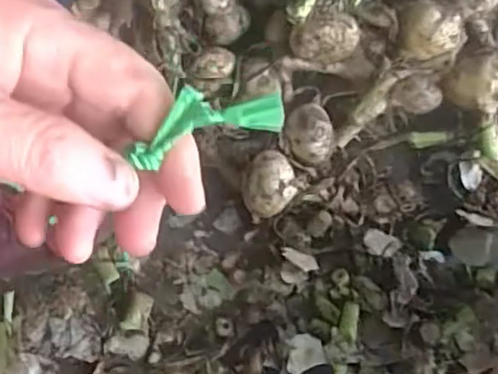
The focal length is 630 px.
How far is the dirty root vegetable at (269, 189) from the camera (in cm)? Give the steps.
Edge pixels: (269, 149), (269, 217)
True size ≈ 6.0 cm
Size in the image = 217 - 149 = 68 px
Distance = focal length × true size / size in the image = 630 × 6.0 / 68 = 55.6 cm
